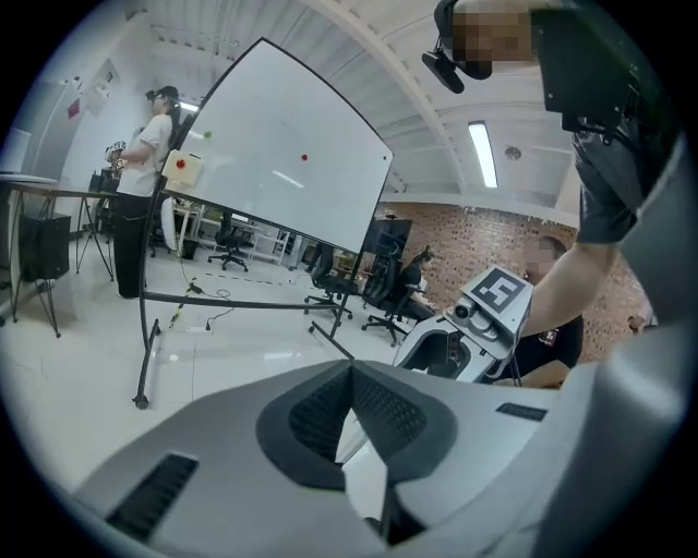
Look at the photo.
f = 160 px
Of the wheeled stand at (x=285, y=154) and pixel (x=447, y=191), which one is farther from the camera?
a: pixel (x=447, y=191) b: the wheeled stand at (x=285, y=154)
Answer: a
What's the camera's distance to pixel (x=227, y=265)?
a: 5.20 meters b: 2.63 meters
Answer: b
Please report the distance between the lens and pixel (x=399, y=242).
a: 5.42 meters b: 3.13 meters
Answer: b
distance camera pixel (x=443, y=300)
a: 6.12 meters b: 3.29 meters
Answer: b
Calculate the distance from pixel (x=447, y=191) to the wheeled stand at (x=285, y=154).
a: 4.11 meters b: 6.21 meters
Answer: a
